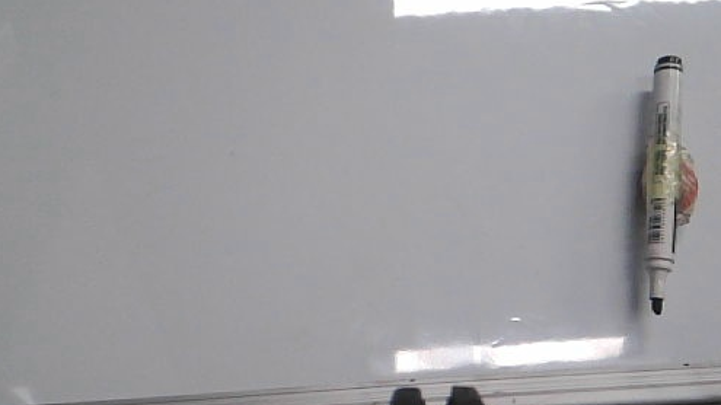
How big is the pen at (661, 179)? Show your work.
Real size ≈ 13.5 cm
Edge pixels: (658, 314), (664, 56)
Size in pixels = √((664 - 658)² + (314 - 56)²) = 258 px
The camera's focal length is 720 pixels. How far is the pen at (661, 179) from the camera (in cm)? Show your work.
Depth = focal length · real size / size in pixels = 720 · 13.5 / 258 = 37.7 cm
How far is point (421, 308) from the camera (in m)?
0.35
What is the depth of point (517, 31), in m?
0.40
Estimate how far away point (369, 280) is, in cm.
35.3
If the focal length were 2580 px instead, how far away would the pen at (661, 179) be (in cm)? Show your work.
Depth = focal length · real size / size in pixels = 2580 · 13.5 / 258 = 135.0 cm
